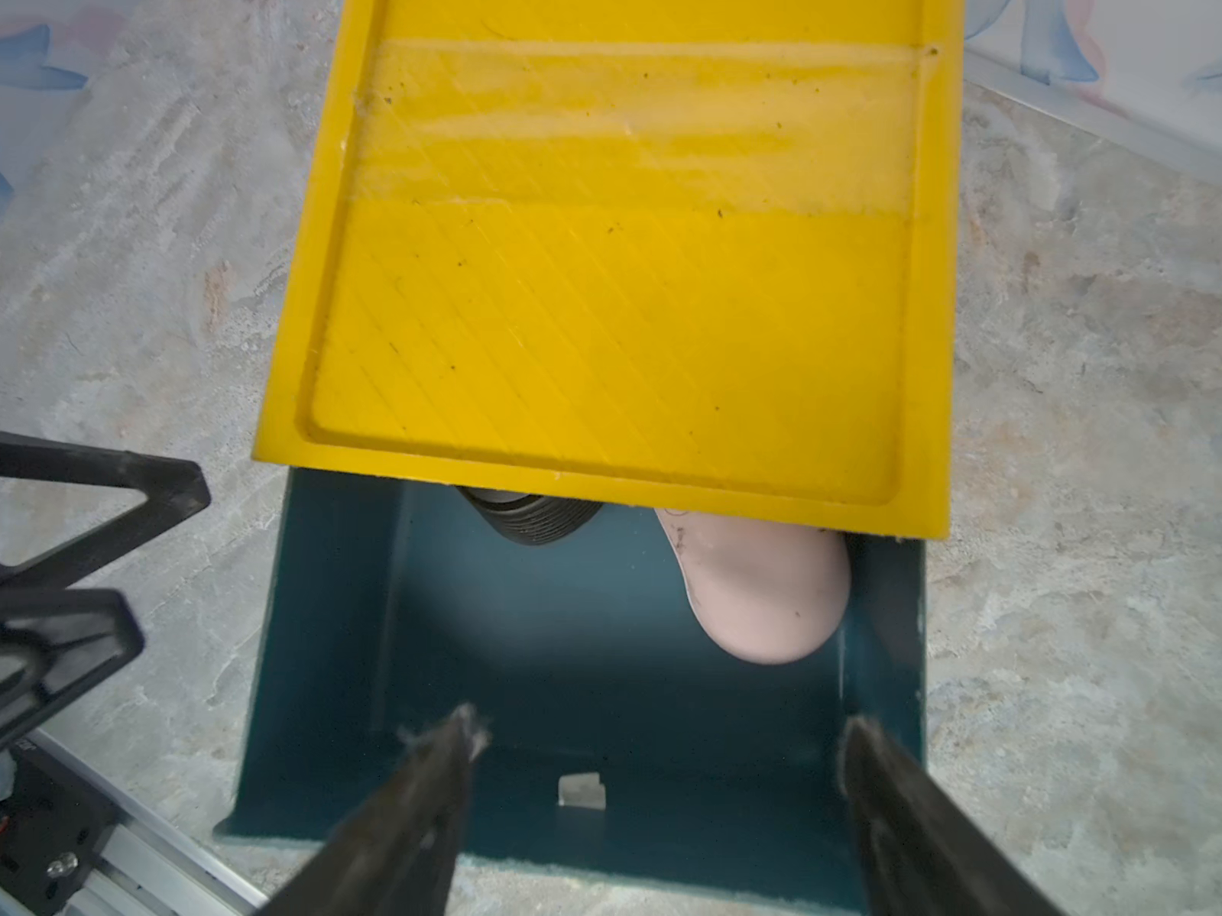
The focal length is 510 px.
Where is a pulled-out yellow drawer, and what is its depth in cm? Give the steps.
Location: (621, 283)
Opposite edges: (297, 248), (953, 268)
Apparent size = √((953 - 297)² + (268 - 248)²) = 656 px
Physical size ≈ 18.4 cm
Depth = focal length · physical size / apparent size = 510 · 18.4 / 656 = 14.3 cm
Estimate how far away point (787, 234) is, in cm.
14.5
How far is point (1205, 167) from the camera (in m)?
0.38
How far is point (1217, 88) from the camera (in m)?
0.36
